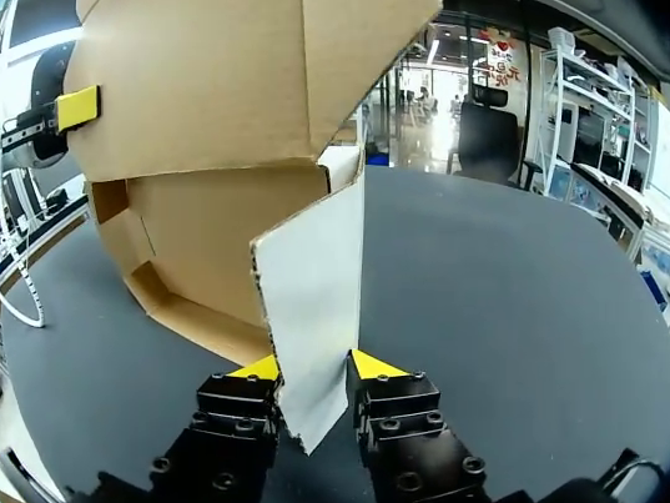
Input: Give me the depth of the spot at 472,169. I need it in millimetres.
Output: 1580 mm from the camera.
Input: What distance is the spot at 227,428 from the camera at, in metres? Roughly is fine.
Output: 0.06 m or so.
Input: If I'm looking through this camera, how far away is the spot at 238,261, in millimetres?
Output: 164 mm.
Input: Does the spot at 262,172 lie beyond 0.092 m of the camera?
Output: yes
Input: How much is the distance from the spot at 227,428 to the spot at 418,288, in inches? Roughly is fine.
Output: About 8 in apart.
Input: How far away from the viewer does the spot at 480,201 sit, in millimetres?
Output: Around 397 mm.
